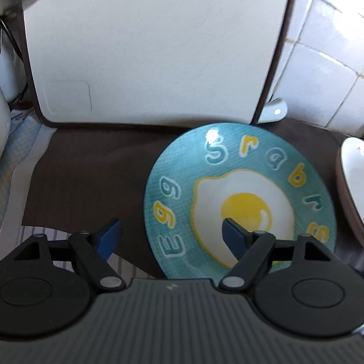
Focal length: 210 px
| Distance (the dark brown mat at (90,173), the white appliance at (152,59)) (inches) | 5.3 |
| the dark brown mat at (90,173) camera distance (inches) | 8.0 |
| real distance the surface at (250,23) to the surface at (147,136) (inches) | 6.8 |
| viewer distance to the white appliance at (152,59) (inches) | 7.2 |
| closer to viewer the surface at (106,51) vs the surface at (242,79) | surface at (106,51) |
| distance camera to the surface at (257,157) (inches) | 9.3 |
